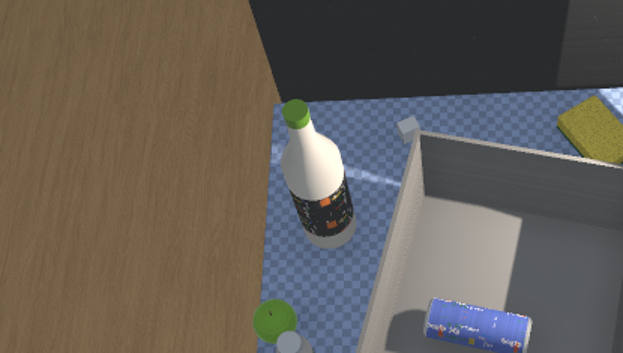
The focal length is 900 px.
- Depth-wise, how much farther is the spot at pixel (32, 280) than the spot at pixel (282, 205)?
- Close to 1.05 metres.
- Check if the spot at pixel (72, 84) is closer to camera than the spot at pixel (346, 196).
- No.
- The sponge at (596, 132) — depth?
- About 1.27 metres.
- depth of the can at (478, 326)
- Looks like 1.13 metres.
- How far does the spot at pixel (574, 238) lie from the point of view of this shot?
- Its depth is about 1.22 metres.
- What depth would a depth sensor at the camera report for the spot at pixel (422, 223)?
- Its depth is about 1.27 metres.
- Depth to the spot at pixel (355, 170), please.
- Roughly 1.33 metres.
